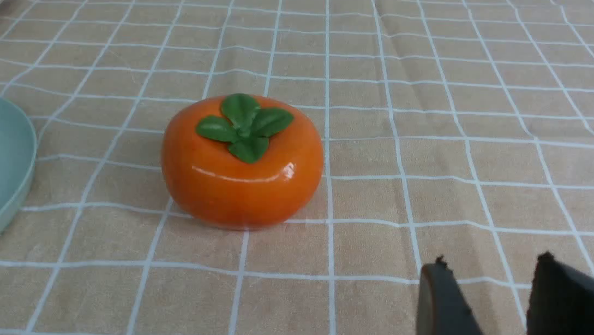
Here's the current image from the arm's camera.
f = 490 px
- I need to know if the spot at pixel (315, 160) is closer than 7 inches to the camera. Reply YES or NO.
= NO
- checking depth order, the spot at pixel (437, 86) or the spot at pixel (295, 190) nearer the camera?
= spot at pixel (295, 190)
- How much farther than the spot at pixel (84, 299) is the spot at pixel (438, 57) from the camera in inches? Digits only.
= 7.7
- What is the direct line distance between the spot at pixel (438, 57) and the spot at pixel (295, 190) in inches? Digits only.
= 9.9
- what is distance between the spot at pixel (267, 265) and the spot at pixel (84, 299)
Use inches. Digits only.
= 3.7
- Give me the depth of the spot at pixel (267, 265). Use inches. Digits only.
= 10.5
